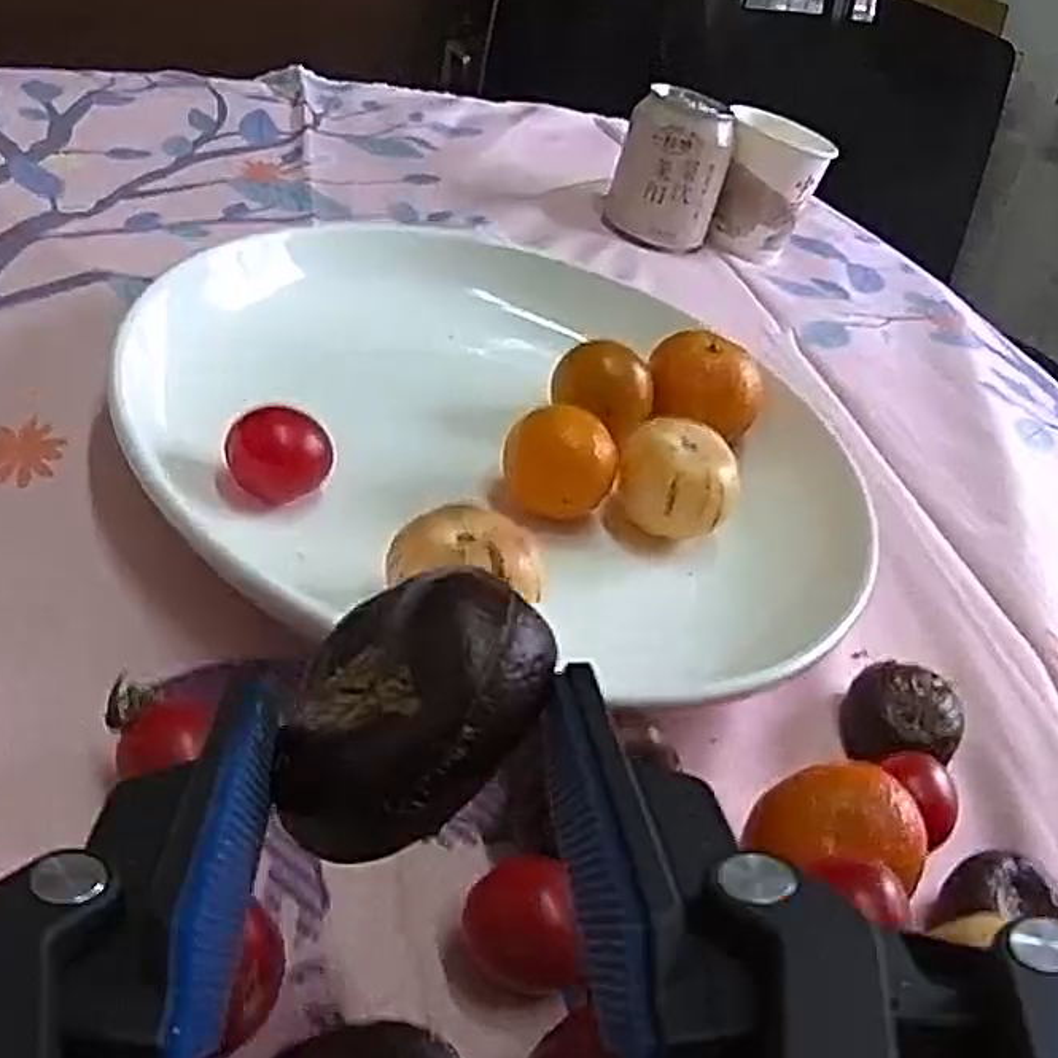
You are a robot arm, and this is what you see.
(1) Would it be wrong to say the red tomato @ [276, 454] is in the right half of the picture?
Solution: yes
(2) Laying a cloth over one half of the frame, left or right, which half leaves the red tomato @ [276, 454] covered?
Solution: left
